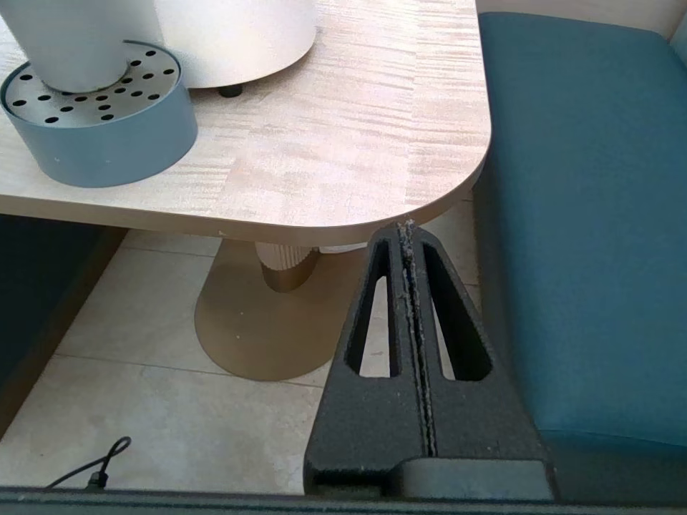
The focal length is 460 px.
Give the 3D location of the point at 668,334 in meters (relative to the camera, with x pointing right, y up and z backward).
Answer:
(0.422, -0.100, -0.580)

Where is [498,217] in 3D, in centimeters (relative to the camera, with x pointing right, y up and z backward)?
(26.9, 6.9, -79.7)

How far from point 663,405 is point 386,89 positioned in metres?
0.48

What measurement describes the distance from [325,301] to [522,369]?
62.3 centimetres

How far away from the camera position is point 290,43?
405 mm

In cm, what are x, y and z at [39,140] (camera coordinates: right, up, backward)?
(-19.2, 7.4, -29.5)

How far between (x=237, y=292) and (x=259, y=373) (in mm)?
234

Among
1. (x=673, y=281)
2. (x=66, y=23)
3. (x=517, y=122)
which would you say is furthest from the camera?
(x=517, y=122)

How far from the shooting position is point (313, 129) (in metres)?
0.37

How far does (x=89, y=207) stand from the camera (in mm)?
317

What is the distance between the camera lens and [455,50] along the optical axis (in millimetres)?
446

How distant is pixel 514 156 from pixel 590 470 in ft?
1.72

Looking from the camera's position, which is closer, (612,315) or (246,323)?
(612,315)

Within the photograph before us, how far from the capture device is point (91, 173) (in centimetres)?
31.2

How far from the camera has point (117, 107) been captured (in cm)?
31.1

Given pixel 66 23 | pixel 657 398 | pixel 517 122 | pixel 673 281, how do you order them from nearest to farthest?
pixel 66 23, pixel 657 398, pixel 673 281, pixel 517 122

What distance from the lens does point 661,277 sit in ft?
2.10

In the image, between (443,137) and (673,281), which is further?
(673,281)

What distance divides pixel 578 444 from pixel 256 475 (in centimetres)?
59.2

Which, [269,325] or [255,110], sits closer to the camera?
[255,110]

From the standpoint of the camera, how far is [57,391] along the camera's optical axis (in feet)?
3.20

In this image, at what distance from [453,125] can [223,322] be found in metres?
0.87

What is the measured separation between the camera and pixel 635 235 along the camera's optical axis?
693mm
